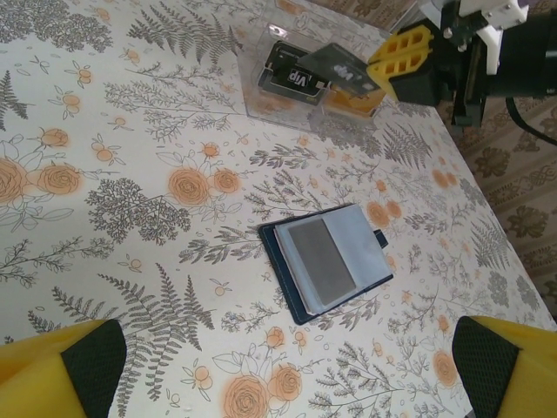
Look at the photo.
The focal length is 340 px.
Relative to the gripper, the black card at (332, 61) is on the right.
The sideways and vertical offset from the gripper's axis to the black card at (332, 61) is 0.044 meters to the right and 0.059 meters up.
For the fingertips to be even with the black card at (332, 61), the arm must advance 0.276 meters.
